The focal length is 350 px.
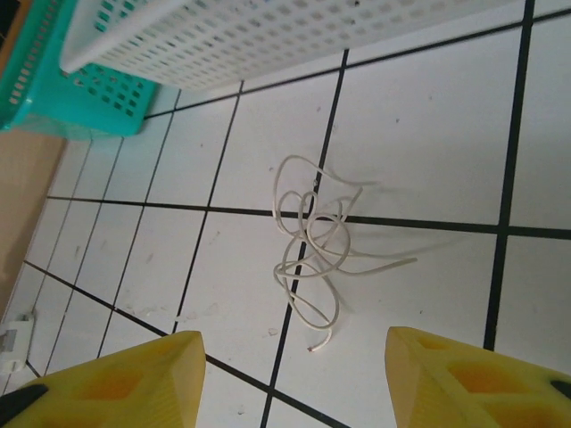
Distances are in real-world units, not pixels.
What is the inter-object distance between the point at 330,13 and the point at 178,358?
17.7cm

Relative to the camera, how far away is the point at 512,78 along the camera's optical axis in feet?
0.522

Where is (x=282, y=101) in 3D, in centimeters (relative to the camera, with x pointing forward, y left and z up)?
(25.5, 0.2, 8.4)

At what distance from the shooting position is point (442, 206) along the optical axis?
16.3cm

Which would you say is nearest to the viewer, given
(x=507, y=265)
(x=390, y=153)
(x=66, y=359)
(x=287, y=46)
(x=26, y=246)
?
(x=507, y=265)

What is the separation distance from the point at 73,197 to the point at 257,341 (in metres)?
0.385

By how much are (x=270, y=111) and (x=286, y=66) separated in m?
0.034

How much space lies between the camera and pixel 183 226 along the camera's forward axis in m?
0.288

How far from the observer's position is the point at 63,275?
16.30 inches

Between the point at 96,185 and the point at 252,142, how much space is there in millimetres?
265

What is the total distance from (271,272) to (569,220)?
0.147m

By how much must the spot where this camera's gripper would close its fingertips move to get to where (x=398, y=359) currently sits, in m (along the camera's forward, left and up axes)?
(-0.010, -0.025, 0.001)

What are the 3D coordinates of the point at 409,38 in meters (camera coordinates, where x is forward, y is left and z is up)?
(0.200, -0.071, 0.102)

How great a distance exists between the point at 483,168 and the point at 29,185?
2.191 ft

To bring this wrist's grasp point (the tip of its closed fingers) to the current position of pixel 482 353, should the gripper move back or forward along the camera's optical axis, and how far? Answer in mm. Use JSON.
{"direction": "back", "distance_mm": 21}

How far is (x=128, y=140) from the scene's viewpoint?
1.329 ft

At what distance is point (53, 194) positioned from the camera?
52.5cm

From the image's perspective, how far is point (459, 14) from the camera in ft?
0.586

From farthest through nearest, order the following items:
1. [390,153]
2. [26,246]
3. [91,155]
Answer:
[26,246] > [91,155] > [390,153]

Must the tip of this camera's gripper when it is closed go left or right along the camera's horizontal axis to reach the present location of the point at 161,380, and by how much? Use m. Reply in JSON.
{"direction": "left", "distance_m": 0.025}

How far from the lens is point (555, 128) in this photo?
14.3cm

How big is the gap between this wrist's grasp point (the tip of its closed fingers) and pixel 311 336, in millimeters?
99

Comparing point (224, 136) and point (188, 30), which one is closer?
point (188, 30)

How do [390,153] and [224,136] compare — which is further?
[224,136]

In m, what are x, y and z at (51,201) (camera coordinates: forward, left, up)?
(0.521, 0.349, 0.024)

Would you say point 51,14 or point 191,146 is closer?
point 191,146

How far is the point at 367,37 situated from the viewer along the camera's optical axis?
20.7cm
